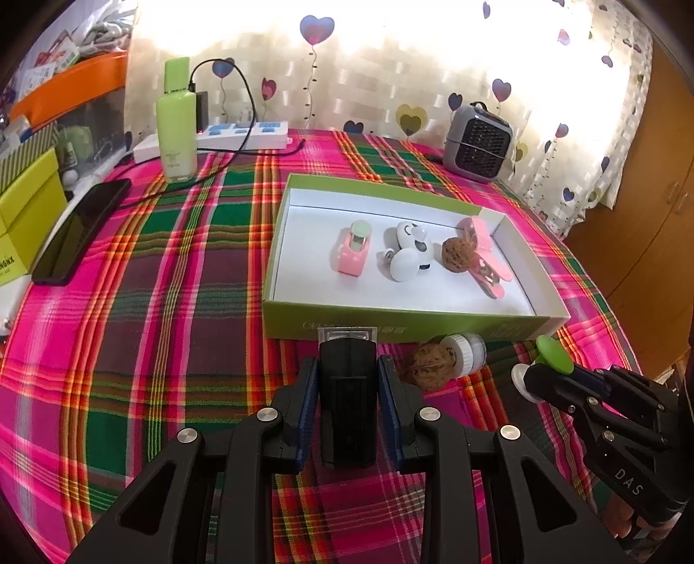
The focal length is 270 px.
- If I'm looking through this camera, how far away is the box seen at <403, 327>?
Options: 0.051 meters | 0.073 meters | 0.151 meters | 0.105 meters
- 0.151 meters
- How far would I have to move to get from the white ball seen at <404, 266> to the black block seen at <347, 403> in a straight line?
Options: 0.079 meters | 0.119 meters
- 0.119 meters
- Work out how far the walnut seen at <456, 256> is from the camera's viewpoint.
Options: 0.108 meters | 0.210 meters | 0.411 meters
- 0.210 meters
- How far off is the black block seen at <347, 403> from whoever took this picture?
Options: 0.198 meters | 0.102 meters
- 0.102 meters
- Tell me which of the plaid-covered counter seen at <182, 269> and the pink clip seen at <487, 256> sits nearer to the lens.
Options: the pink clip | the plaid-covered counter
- the plaid-covered counter
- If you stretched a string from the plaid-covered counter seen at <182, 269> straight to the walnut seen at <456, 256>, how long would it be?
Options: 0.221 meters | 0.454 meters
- 0.221 meters
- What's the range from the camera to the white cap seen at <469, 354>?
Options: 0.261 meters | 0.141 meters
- 0.141 meters
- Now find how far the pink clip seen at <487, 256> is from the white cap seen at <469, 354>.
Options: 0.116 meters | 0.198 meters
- 0.116 meters
